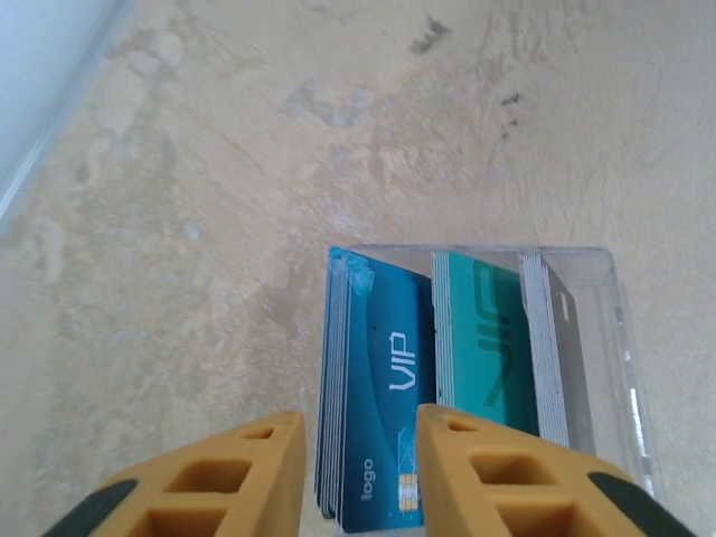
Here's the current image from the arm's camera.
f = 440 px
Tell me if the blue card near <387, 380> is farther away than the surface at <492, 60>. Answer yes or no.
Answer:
No
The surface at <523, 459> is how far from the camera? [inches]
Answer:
Around 2.8 inches
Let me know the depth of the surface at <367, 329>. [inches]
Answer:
Around 6.0 inches
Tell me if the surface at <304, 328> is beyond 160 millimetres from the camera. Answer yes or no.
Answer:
Yes
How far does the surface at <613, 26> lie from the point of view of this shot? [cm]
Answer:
Around 25.4 centimetres
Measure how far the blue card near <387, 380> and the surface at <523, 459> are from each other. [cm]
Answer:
Around 8.4 centimetres
